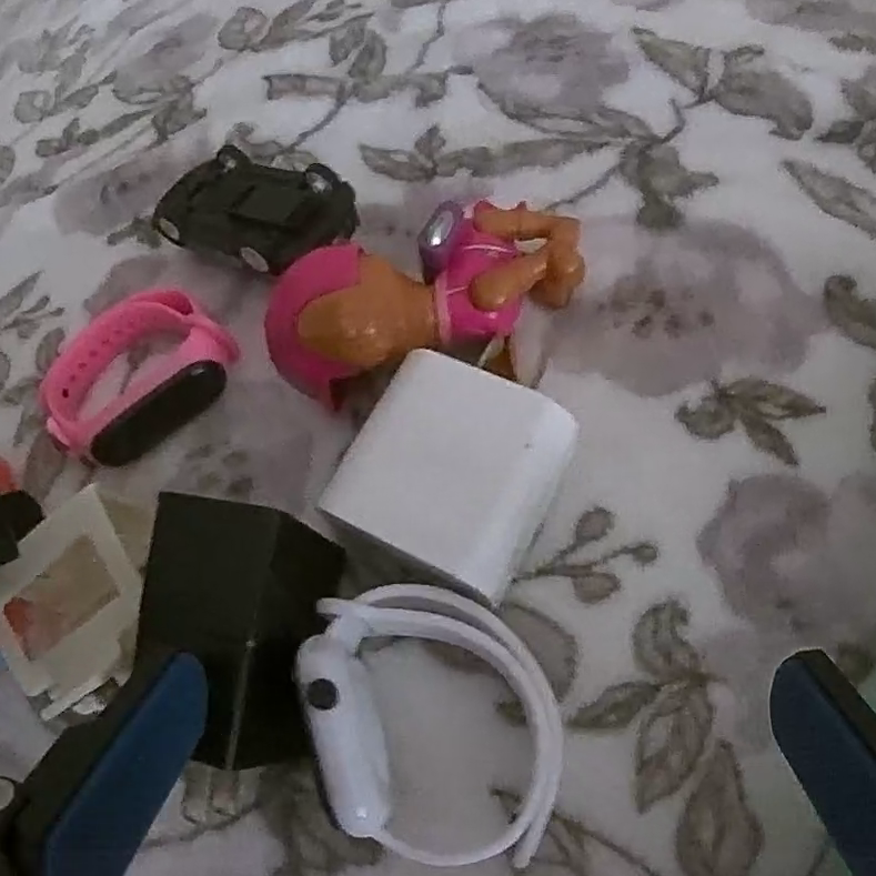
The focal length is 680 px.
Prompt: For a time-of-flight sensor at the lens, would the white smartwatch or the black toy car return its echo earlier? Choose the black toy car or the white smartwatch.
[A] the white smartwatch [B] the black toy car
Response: [A]

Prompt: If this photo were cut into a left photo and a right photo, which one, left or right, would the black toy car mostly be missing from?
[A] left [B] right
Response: [B]

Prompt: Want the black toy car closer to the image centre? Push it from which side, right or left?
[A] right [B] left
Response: [B]

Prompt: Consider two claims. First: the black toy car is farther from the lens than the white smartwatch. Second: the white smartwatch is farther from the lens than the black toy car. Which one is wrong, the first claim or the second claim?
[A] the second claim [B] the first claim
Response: [A]

